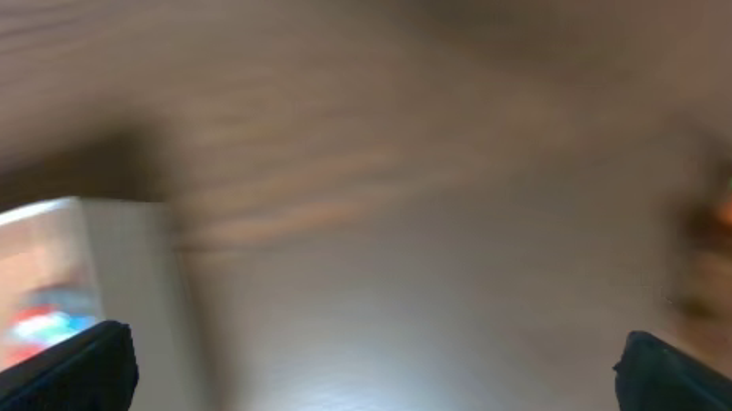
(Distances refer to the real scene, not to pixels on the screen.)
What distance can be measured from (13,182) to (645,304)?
17.25 inches

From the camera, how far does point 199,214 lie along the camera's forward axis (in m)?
0.35

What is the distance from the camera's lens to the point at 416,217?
1.096 feet

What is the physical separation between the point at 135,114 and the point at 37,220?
121 millimetres

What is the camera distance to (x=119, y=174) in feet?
1.19

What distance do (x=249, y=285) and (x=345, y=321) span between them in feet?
0.23

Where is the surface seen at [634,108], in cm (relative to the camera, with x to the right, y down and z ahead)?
(17.0, -6.2, 32.0)

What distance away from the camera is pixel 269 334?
34.3 centimetres

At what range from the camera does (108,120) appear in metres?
0.36

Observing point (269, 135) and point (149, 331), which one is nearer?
point (149, 331)

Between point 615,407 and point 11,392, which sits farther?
point 615,407

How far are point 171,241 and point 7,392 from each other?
296 mm

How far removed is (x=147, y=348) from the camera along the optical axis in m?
0.30

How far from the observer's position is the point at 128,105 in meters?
0.36

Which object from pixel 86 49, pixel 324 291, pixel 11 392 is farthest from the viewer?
pixel 86 49

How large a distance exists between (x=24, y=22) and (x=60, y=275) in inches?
7.50

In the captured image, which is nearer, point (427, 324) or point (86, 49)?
point (427, 324)

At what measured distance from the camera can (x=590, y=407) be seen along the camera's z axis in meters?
0.32

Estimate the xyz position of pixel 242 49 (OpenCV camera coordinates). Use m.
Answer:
(-0.086, -0.109, 0.354)

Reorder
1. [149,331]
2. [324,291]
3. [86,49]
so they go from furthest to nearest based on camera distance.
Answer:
[86,49] > [324,291] > [149,331]

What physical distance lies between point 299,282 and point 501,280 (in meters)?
0.13

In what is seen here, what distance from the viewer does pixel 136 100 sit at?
36.2 centimetres

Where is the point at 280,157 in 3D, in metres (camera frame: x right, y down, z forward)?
(-0.058, -0.033, 0.347)
